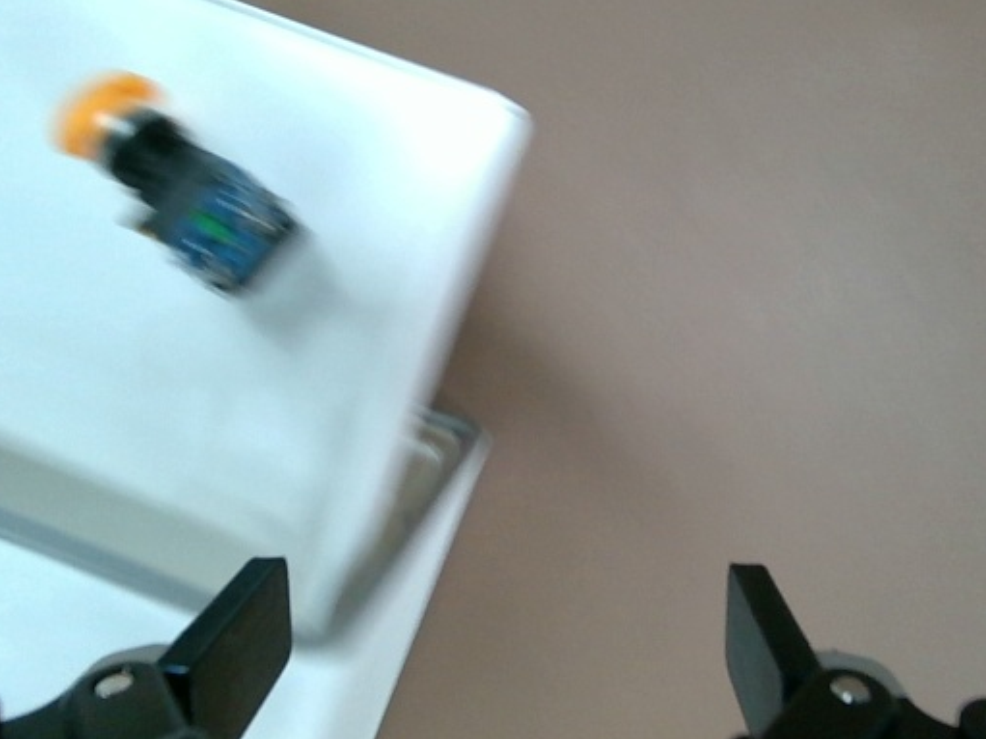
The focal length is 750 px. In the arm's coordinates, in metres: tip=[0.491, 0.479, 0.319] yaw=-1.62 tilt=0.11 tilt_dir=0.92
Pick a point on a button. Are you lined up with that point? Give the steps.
Button: at (174, 197)
Going straight down, the gripper lands at: (588, 374)
Offset right in the picture ≈ -0.126 m
Offset up in the picture ≈ 0.093 m
Picture right, in the arm's axes = (cos(yaw), sin(yaw)) = (cos(-1.62), sin(-1.62)) = (-0.049, -0.999)
Picture up, in the arm's axes = (-sin(yaw), cos(yaw)) = (0.999, -0.049)
Move = offset right * picture right + offset up * picture up = -0.126 * (-0.049, -0.999) + 0.093 * (0.999, -0.049) = (0.099, 0.121) m
New position = tip + move = (0.491, 0.479) + (0.099, 0.121) = (0.590, 0.600) m
Distance to move = sqrt(0.099^2 + 0.121^2) = 0.156 m
Lined up (within 0.02 m)? 0.156 >= 0.02, so no
